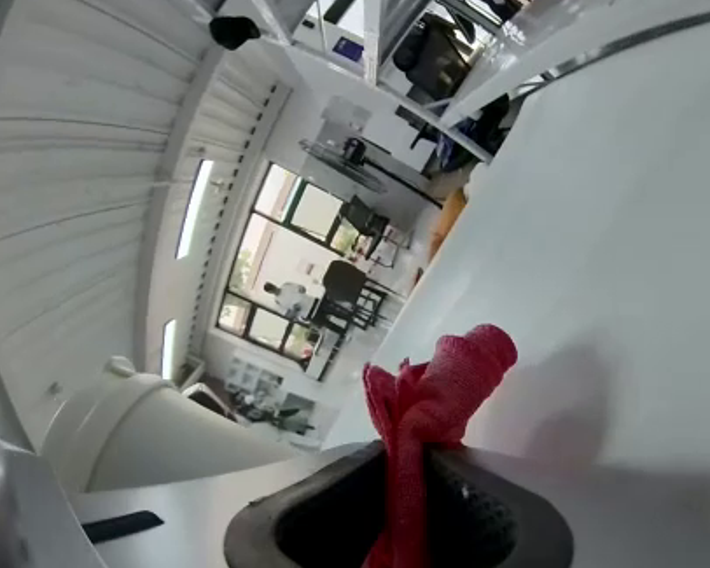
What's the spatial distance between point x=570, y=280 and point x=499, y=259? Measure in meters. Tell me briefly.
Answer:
approx 0.08 m
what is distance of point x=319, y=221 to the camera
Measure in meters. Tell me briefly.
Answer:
Close to 4.40 m.
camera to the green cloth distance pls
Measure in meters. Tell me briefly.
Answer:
I can't answer that: there isn't a green cloth in the photo.
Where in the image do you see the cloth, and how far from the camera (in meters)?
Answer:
x=417, y=465, 0.07 m
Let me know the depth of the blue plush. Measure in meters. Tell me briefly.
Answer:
The camera can't see the blue plush from here.
